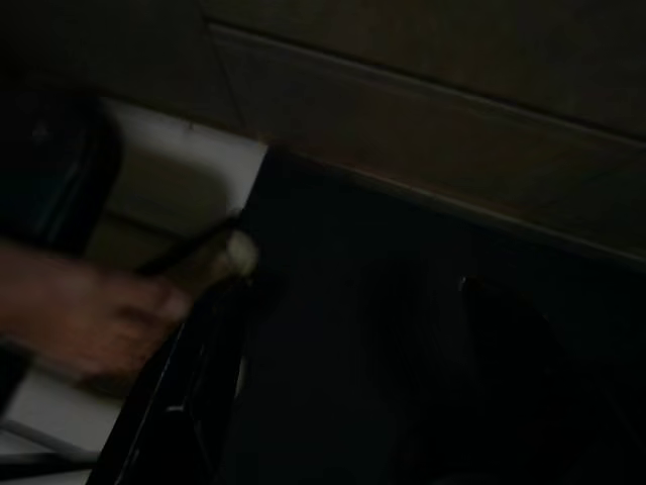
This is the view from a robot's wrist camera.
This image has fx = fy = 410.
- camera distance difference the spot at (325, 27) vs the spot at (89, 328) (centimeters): 9
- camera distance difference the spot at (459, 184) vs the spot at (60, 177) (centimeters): 28
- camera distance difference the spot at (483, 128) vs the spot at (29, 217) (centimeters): 11
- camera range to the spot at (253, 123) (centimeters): 69
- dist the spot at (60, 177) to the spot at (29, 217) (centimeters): 5
